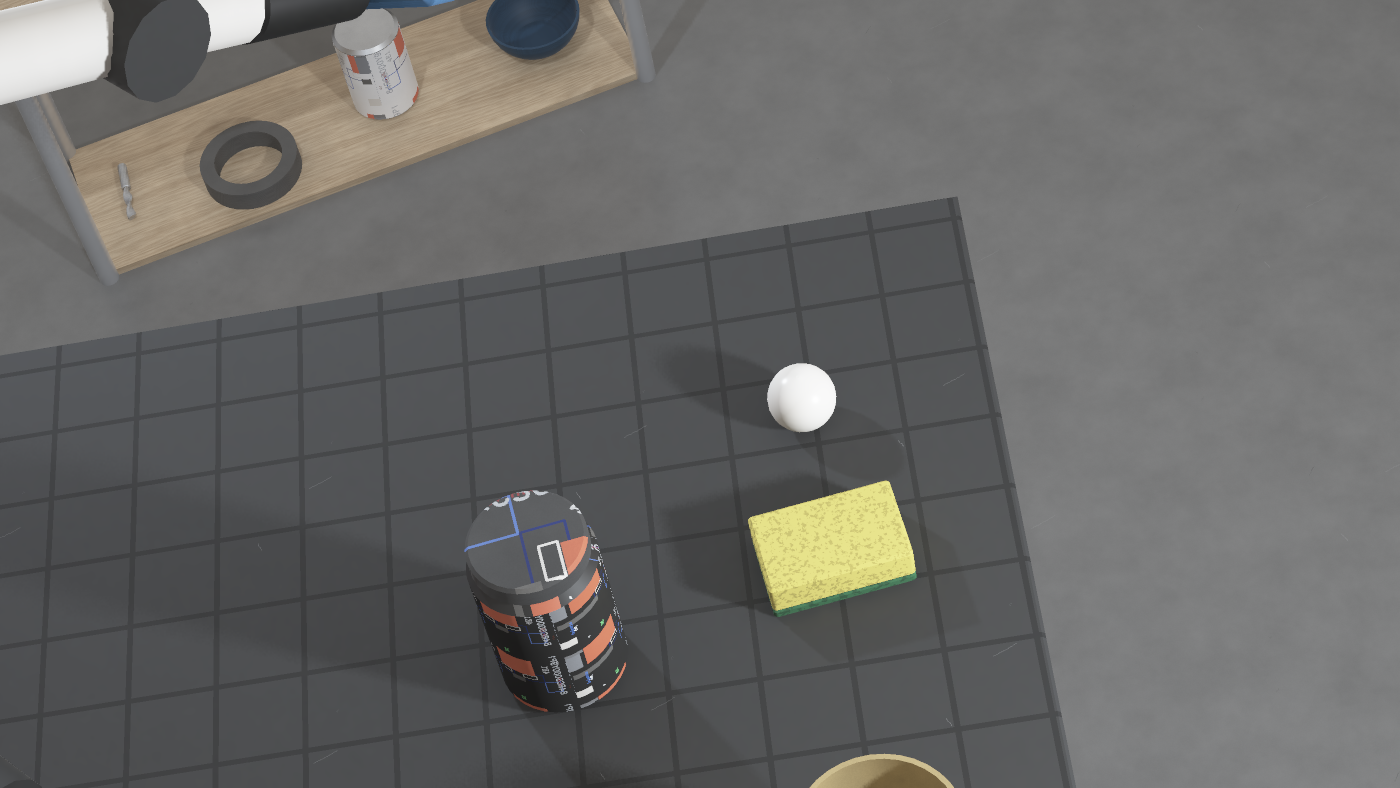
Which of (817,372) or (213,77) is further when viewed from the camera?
(213,77)

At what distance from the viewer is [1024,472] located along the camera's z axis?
2857 millimetres

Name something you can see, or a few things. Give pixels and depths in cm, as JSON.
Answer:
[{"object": "sponge", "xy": [832, 548], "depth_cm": 170.8}]

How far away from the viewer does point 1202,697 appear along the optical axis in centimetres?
267.8

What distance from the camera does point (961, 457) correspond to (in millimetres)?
1770

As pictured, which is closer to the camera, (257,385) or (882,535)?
(882,535)

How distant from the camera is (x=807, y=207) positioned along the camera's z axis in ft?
10.177

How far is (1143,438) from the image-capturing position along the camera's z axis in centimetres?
286.1

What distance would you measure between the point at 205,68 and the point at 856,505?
181.2 cm

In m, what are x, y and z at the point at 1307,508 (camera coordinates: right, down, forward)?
(0.574, 0.108, 2.785)

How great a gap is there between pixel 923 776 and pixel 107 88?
205.3 centimetres

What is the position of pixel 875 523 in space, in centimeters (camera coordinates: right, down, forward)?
(10.2, 7.5, 171.5)

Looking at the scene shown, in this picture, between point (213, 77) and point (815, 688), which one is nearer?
point (815, 688)

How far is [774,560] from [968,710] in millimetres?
143

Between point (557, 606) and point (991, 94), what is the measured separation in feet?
5.432

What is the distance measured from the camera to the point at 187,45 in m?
1.349

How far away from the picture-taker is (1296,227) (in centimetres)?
299.3

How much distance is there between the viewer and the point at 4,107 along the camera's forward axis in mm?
3365
